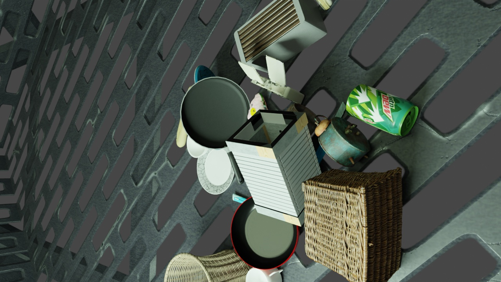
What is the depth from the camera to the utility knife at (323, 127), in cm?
97.0
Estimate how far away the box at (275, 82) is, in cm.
100.8
